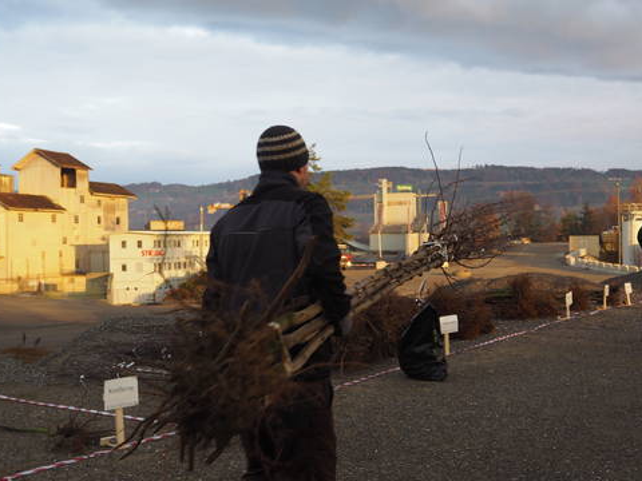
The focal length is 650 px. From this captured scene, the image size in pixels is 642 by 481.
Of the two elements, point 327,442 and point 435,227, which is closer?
point 327,442

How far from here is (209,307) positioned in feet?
10.0

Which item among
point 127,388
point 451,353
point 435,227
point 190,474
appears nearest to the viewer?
point 190,474

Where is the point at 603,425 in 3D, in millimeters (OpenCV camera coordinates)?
(2580, 1691, 6048)

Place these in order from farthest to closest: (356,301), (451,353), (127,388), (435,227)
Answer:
(451,353), (435,227), (127,388), (356,301)

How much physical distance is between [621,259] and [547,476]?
50483mm

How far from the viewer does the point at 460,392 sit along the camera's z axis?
7522mm

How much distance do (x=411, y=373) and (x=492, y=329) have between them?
500cm

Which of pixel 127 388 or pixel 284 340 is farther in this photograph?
pixel 127 388

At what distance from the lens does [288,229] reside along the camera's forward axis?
2960 mm

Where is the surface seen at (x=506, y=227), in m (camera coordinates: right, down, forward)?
(2.30, -0.16, 8.22)

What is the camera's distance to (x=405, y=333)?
8224mm

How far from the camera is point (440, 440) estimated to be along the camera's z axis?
5.71 meters

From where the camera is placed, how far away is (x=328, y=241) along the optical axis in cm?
289

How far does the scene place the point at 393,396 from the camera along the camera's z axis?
741 centimetres

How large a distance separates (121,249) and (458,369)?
129 feet

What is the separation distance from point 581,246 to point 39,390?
245ft

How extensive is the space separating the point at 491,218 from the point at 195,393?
214 inches

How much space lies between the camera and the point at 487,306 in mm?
12872

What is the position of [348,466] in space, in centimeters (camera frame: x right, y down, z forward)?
(21, 175, 504)

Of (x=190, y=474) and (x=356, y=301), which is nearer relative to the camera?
(x=356, y=301)

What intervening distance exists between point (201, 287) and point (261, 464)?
103 cm

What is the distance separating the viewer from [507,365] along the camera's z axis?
29.6 ft
